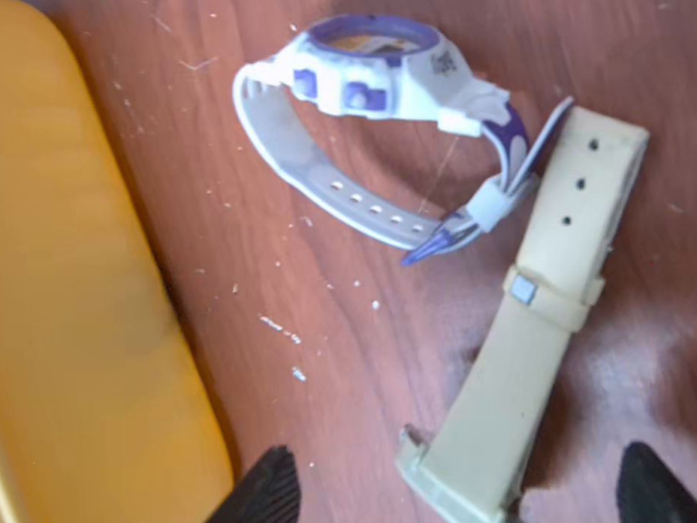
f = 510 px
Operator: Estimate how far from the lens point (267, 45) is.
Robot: around 14.0 centimeters
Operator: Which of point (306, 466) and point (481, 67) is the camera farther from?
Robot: point (306, 466)
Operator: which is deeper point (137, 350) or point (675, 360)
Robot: point (137, 350)
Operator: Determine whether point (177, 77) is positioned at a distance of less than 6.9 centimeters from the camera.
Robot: no
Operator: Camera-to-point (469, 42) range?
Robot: around 9.8 centimeters
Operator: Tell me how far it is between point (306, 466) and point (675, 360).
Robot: around 12.7 centimeters
